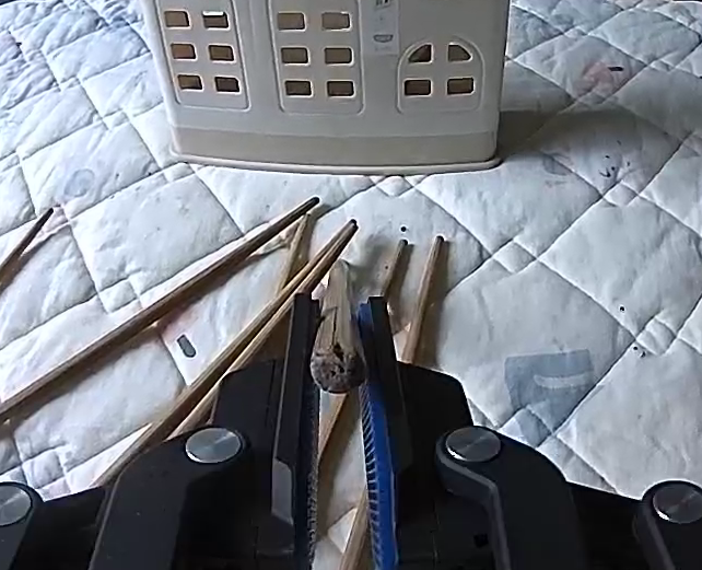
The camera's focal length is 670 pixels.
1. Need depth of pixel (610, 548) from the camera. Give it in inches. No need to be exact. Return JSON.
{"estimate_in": 3}
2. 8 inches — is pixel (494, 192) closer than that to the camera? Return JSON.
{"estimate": false}
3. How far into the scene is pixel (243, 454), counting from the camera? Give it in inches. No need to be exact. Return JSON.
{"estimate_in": 3}
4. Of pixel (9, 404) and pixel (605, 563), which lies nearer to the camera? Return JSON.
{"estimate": "pixel (605, 563)"}
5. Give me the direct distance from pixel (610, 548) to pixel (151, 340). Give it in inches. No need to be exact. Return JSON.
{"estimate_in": 10}
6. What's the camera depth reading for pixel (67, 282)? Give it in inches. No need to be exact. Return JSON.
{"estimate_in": 13}
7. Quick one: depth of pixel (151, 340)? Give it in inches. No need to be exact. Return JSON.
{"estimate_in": 12}
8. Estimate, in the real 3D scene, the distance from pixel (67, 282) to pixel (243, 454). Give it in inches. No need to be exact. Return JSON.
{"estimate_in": 11}
